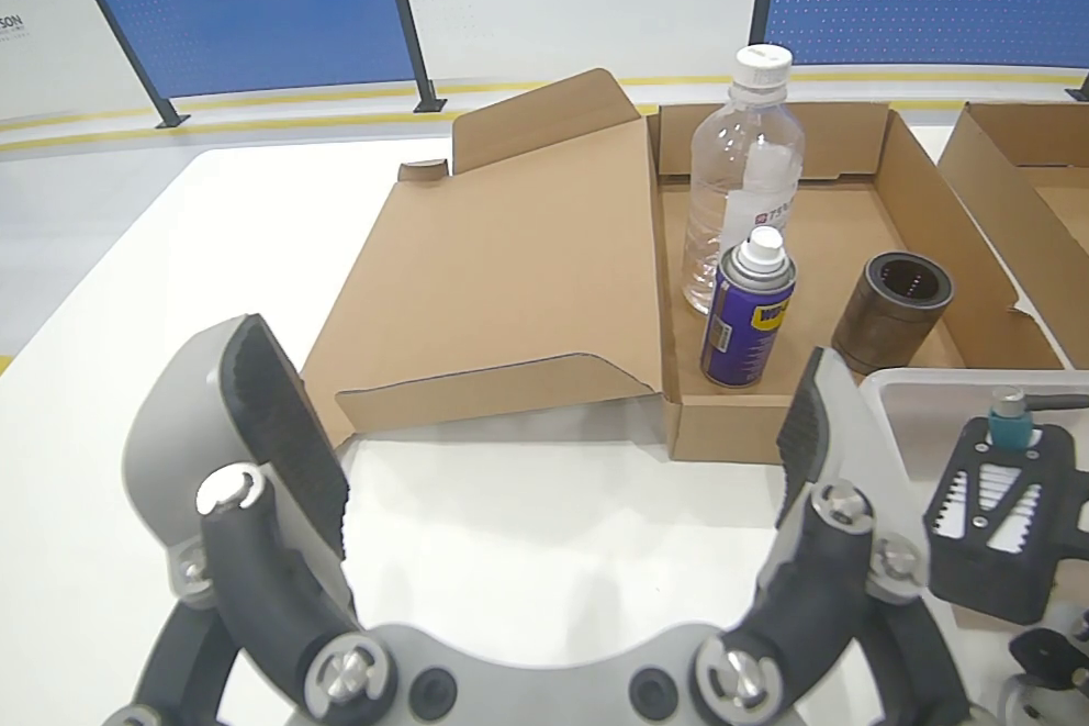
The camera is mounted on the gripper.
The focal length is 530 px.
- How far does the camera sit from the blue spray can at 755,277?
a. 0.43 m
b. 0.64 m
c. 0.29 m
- c
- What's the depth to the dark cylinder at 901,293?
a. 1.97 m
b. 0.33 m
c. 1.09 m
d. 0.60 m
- b
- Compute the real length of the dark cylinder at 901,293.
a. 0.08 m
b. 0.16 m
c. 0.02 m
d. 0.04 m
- a
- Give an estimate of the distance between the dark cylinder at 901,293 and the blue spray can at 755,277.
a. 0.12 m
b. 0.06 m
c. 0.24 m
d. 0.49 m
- a
